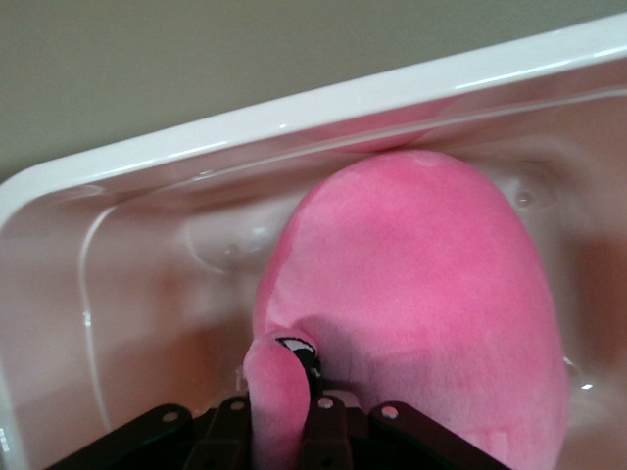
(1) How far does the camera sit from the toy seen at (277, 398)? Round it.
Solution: That's 4 inches.
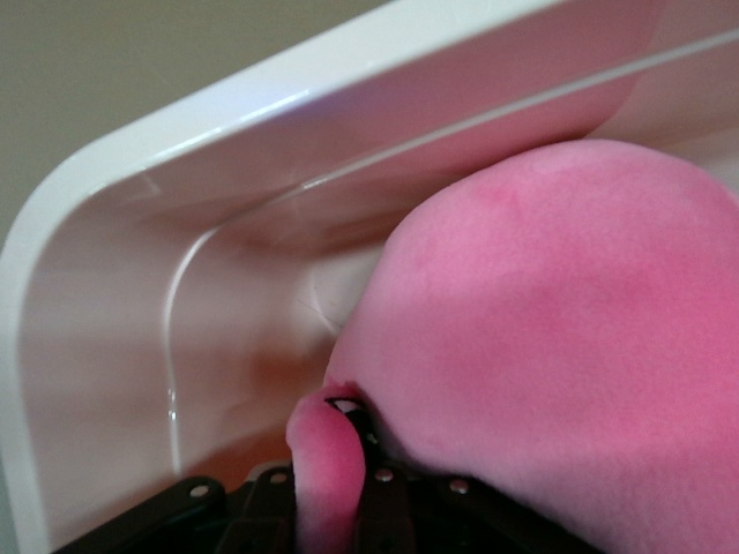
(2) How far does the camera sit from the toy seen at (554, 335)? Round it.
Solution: That's 4 inches.
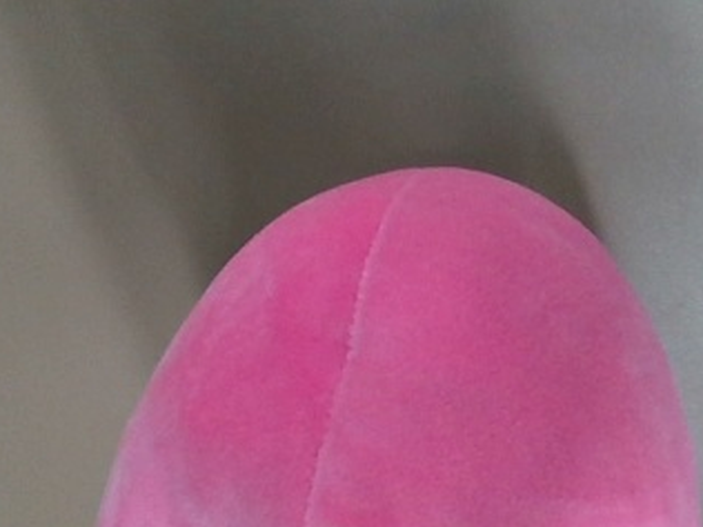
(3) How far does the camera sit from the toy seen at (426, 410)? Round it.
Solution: That's 7 inches.
